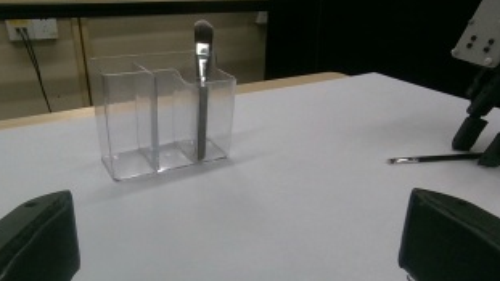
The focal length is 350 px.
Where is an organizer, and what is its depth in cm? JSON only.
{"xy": [145, 90], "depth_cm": 29.5}
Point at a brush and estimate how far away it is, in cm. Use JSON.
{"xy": [203, 26], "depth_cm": 35.3}
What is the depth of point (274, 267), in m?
0.242
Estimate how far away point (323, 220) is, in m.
0.288
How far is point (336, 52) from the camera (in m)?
1.424
